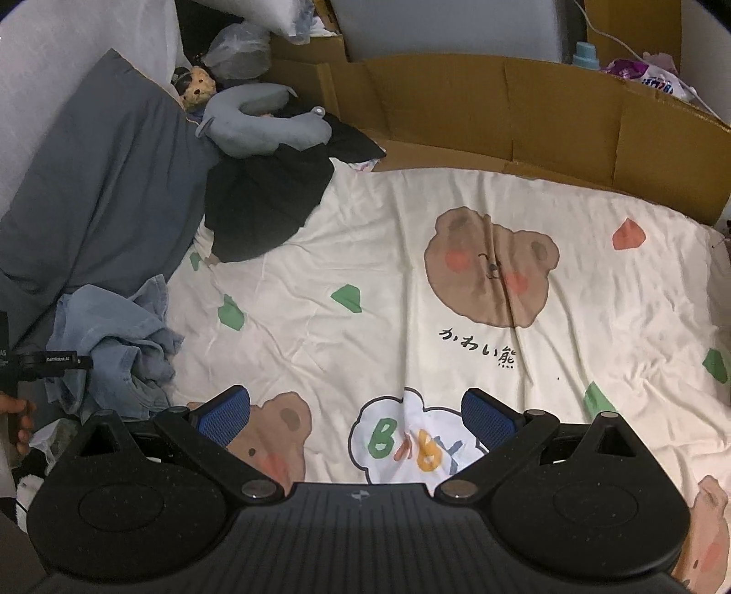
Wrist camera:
<question>Please identify which of the spot at [496, 27] and the spot at [168, 415] is nearest the camera. Answer in JSON.</question>
<answer>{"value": "spot at [168, 415]"}</answer>
<question>How long would a straight line from the spot at [247, 450] to the spot at [365, 294] be? Report lengths in inches. A rough figure will do. Answer in JSON.</question>
<answer>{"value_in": 11}</answer>
<question>Estimate depth: the spot at [365, 294]. Report lengths in inches. A rough figure will do. Answer in JSON.</question>
<answer>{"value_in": 20}</answer>
<question>Does the spot at [552, 217] appear deeper in the image than the spot at [247, 450]? Answer in JSON.</question>
<answer>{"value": true}</answer>
<question>Compare the depth of the spot at [315, 468] and the spot at [108, 314]; which is closer to the camera? Answer in JSON.</question>
<answer>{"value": "spot at [315, 468]"}</answer>
<question>Taking depth into account, what's the distance between the spot at [552, 217] and the spot at [315, 468]? Report lengths in inches. A rough figure will do. Answer in JSON.</question>
<answer>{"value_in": 20}</answer>
